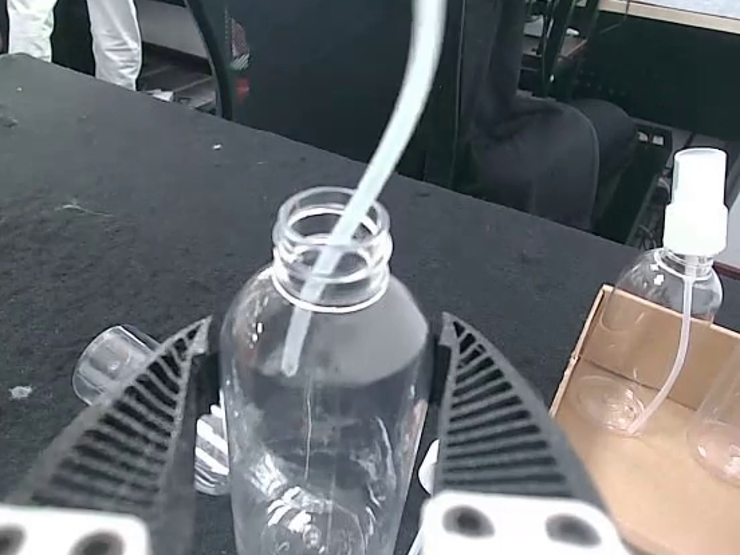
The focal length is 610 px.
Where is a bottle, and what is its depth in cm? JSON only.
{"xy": [673, 276], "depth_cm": 25.7}
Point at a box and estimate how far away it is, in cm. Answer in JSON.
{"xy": [673, 510], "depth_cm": 26.1}
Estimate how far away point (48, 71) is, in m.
0.61
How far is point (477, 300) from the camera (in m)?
0.36
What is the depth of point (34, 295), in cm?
34.7
